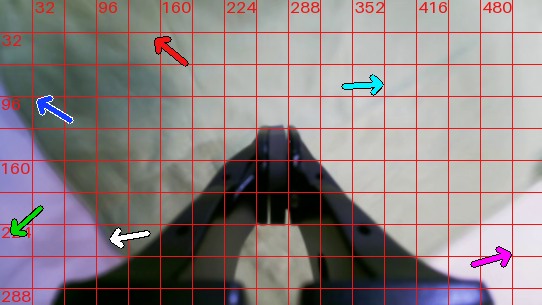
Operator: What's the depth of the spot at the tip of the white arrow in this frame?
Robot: 16.7 cm
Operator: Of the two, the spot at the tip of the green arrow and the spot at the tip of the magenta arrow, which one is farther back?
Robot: The spot at the tip of the magenta arrow
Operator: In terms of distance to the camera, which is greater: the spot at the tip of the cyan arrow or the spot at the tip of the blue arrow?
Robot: The spot at the tip of the cyan arrow
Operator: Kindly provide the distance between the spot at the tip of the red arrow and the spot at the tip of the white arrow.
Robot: 14.6 cm
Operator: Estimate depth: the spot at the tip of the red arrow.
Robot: 15.9 cm
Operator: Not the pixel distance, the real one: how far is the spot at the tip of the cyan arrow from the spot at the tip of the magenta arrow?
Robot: 28.2 cm
